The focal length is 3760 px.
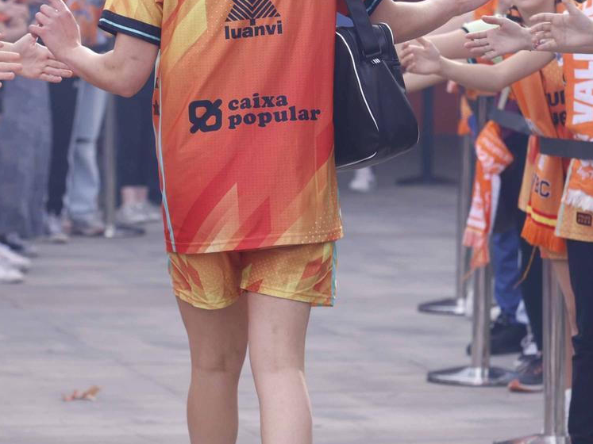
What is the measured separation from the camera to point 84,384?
15765mm

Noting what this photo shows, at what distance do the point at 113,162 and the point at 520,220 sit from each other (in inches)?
375

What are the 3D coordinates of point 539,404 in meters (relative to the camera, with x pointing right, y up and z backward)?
(0.96, -0.72, -14.90)

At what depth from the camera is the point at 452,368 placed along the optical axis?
16178 mm

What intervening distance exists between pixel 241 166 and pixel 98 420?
475 cm

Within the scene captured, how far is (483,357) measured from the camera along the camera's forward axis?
15671 millimetres

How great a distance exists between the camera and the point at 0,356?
17.0 meters

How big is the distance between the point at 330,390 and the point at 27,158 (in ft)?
28.4

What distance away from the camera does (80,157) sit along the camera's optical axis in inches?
1010

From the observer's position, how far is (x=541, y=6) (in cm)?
1273

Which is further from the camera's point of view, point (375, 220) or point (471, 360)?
point (375, 220)

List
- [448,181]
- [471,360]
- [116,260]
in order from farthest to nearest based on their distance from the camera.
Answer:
[448,181]
[116,260]
[471,360]

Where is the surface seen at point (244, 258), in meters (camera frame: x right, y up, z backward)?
(-0.14, -0.09, -9.85)

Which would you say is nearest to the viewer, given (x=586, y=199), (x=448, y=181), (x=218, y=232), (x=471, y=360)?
(x=218, y=232)

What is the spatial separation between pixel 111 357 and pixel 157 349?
1.41 feet

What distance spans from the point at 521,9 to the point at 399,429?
198 cm

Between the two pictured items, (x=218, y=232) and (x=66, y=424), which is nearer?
(x=218, y=232)

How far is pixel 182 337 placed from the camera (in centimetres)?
1787

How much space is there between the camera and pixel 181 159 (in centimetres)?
972

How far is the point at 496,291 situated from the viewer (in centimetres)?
1769

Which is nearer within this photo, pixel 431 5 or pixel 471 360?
pixel 431 5

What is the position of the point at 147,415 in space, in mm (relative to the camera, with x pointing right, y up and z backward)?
(-573, -745, -14446)

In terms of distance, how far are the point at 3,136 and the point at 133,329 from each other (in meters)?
5.24
